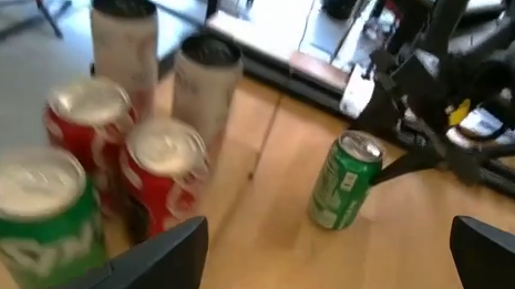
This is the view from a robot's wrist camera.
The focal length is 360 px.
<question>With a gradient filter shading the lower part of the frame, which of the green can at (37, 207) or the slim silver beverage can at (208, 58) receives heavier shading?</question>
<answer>the green can</answer>
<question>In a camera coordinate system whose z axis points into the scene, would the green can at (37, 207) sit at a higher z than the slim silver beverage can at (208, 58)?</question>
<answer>no</answer>
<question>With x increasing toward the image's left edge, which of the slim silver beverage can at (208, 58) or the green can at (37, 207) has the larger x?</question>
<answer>the green can</answer>
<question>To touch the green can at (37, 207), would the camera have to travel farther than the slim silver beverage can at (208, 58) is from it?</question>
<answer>no</answer>
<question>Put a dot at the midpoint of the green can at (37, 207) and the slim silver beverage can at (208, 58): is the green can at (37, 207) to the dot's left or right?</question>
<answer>left</answer>
